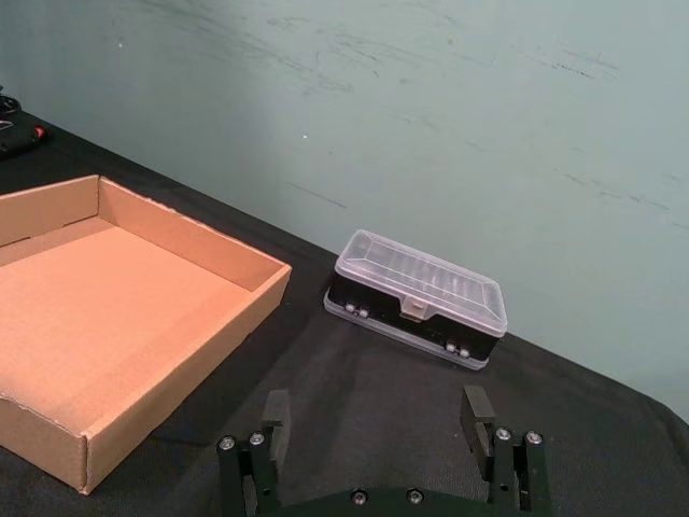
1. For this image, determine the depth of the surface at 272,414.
Approximately 14.5 centimeters.
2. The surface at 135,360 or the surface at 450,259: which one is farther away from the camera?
The surface at 450,259.
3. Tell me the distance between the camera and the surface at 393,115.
Approximately 66.4 centimeters.
